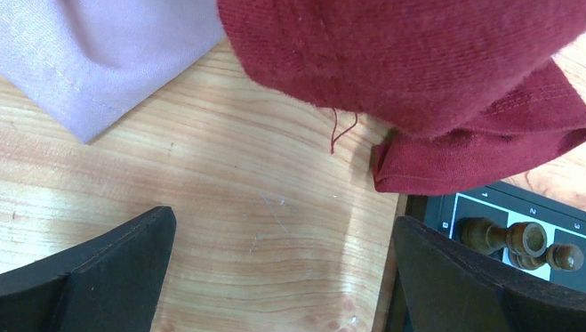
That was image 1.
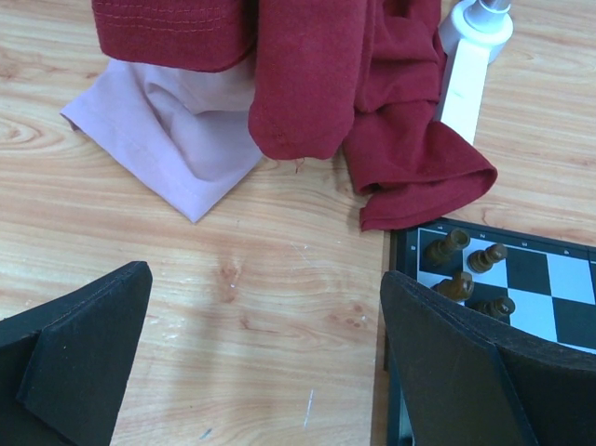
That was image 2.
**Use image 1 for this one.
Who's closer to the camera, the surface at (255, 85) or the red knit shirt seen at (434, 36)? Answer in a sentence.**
Measured from the camera, the closer of the surface at (255, 85) and the red knit shirt seen at (434, 36) is the red knit shirt seen at (434, 36).

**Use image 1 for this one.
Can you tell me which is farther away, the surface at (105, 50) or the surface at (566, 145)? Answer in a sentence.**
As for the surface at (105, 50) and the surface at (566, 145), the farther away is the surface at (566, 145).

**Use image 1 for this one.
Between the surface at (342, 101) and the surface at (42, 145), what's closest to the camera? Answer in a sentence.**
In the depth comparison of the surface at (342, 101) and the surface at (42, 145), the closer one is the surface at (342, 101).

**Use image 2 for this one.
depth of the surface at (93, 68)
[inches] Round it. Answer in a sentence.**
The z-distance from the camera to the surface at (93, 68) is 13 in.

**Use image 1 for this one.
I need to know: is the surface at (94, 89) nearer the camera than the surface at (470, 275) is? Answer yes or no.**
no

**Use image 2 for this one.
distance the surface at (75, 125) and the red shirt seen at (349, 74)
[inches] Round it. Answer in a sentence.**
The Euclidean distance from the surface at (75, 125) to the red shirt seen at (349, 74) measures 9 in.

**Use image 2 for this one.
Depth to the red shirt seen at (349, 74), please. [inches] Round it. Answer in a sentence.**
The distance between the camera and the red shirt seen at (349, 74) comes out to 7 in.

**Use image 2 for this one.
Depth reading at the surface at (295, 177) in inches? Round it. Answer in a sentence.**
The camera is separated from the surface at (295, 177) by 12 in.

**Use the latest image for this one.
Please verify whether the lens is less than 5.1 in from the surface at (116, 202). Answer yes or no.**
no

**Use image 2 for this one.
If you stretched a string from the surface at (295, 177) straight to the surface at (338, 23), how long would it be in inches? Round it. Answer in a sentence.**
The 3D distance between the surface at (295, 177) and the surface at (338, 23) comes to 7 in.

